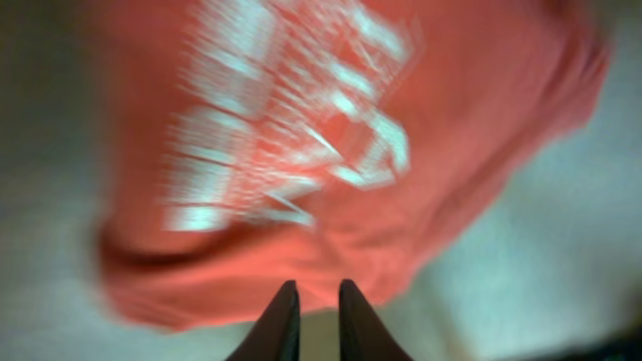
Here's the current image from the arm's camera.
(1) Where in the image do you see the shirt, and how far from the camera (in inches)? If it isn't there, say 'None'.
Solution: column 331, row 150, 7 inches
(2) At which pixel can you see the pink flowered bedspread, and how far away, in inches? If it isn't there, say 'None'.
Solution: None
